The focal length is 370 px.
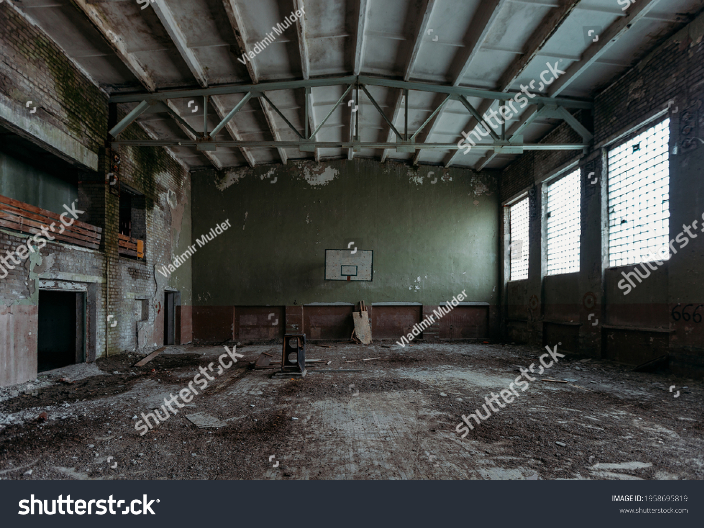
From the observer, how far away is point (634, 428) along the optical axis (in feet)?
12.4

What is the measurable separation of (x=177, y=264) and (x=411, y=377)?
26.8 feet

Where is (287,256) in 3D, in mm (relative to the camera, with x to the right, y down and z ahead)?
(-2113, -248, 12066)

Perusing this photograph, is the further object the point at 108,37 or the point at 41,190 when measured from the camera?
the point at 41,190

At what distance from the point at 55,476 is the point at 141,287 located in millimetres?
6904

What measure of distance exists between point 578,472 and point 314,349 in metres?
7.79

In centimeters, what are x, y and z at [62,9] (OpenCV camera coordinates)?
(-446, -393, 573)

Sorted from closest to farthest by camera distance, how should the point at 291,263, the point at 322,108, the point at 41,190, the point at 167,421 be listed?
the point at 167,421 < the point at 41,190 < the point at 322,108 < the point at 291,263

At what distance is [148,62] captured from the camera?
7.06 meters

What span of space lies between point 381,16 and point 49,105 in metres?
5.82

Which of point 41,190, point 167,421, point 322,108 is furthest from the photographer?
point 322,108

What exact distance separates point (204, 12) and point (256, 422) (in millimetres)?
6318

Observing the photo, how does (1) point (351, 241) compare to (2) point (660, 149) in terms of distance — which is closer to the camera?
(2) point (660, 149)

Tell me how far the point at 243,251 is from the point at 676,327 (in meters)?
10.8

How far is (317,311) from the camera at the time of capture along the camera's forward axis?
1200cm

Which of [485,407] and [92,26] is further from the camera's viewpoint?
[92,26]

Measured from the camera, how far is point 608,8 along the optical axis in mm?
5686

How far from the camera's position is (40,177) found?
24.9ft

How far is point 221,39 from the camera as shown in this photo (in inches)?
261

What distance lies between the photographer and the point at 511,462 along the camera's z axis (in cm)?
301

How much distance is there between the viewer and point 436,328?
12.0m

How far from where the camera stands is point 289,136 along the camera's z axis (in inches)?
412

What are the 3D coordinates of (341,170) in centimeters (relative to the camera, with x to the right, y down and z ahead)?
(-36, -311, 1233)
